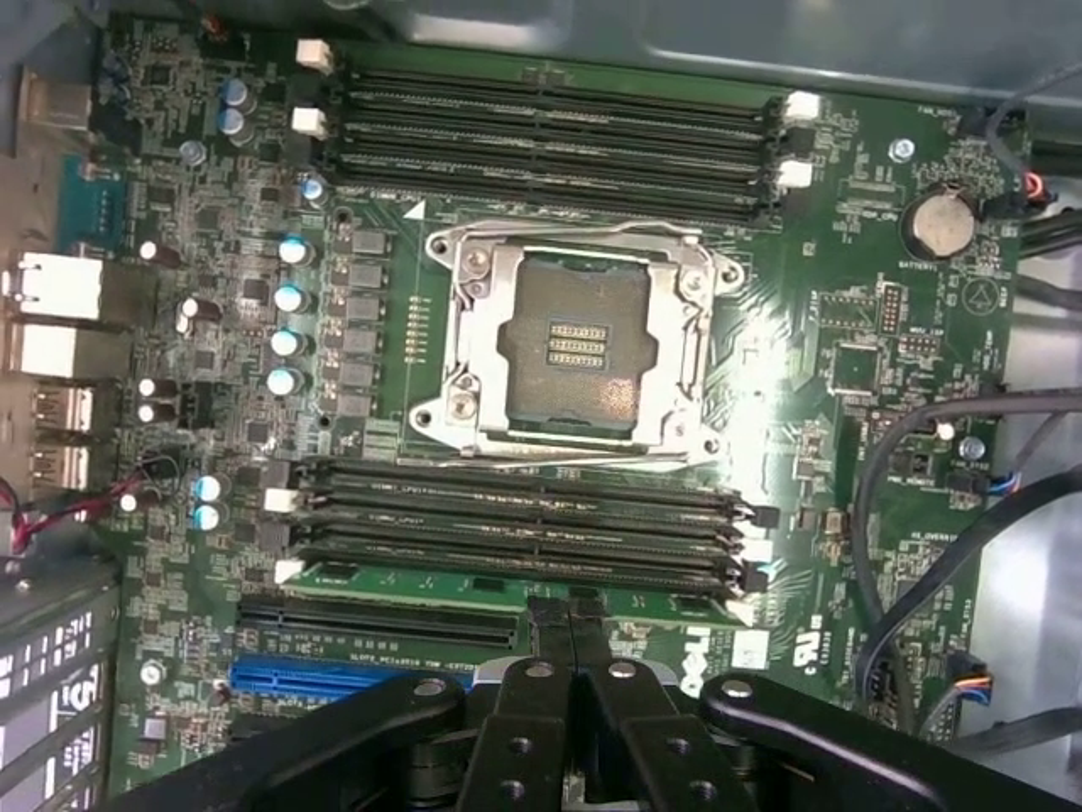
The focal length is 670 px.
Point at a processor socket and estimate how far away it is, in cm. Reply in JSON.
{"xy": [567, 347], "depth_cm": 21.4}
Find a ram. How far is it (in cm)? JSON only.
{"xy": [425, 581], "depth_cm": 20.3}
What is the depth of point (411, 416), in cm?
21.6
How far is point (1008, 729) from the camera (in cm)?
21.6
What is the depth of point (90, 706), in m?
0.21
